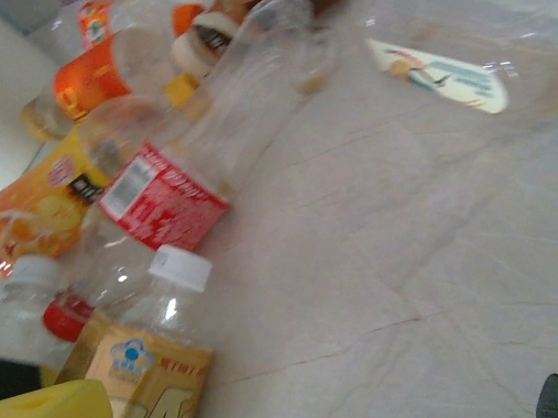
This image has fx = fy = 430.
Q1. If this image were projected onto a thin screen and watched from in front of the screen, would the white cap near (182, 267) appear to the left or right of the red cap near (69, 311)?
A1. right

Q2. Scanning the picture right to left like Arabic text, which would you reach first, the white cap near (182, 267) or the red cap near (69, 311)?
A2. the white cap

